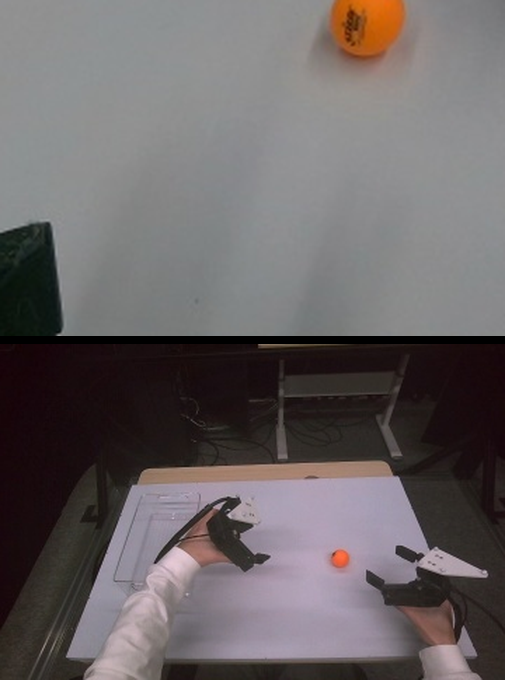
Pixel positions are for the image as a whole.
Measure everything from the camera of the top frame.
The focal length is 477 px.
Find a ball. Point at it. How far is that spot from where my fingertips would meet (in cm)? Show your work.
Where the fingertips would meet: at (291, 236), depth ≈ 11.2 cm
Ball: at (369, 16), depth ≈ 24.4 cm
Ahead = object depth − fingertip depth = 24.4 − 11.2 = 13.2 cm
Right of the fingertips ≈ 5.3 cm
Down from the fingertips ≈ -10.5 cm
Distance = √(ahead² + right² + down²) = √(13.2² + 5.3² + (-10.5)²) = 17.7 cm
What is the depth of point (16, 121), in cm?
30.7
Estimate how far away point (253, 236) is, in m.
0.24
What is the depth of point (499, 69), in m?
0.26
